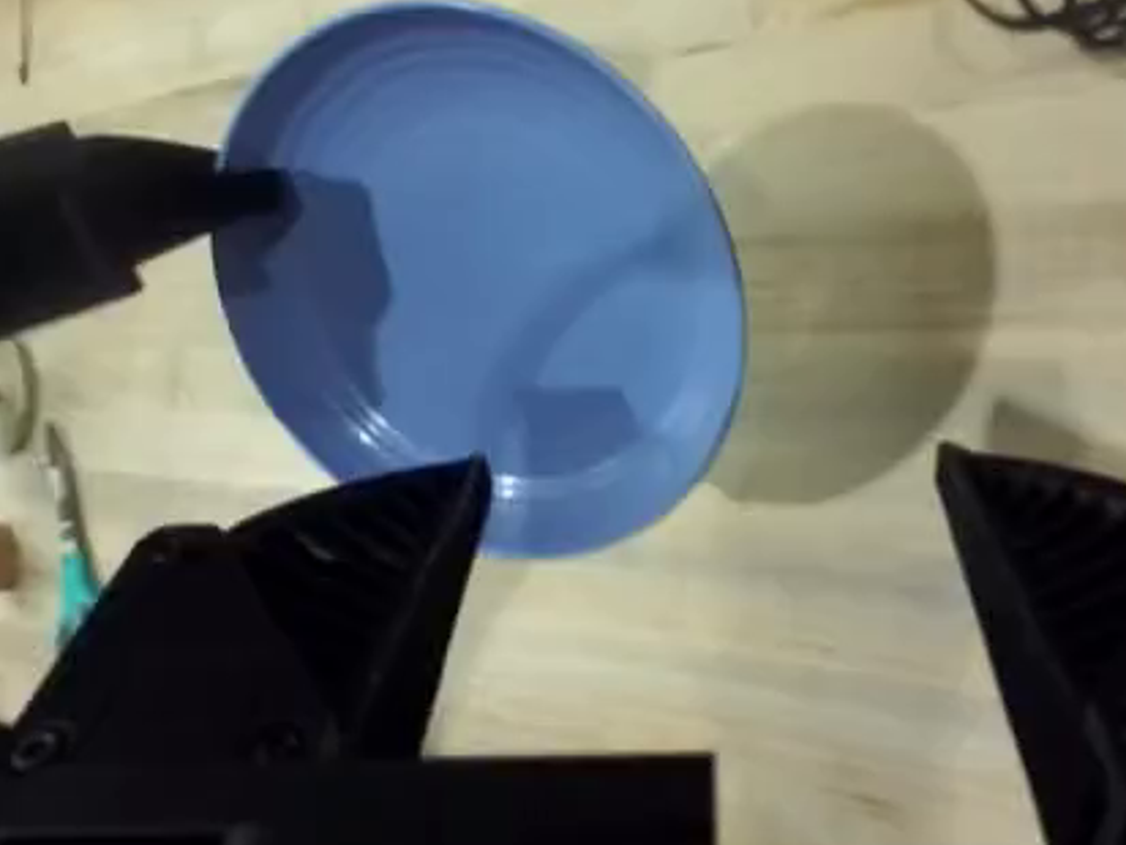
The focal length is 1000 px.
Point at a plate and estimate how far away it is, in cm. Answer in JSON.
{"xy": [483, 273], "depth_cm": 32.3}
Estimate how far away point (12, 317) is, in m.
0.256
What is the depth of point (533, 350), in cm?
32.8
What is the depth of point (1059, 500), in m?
0.165
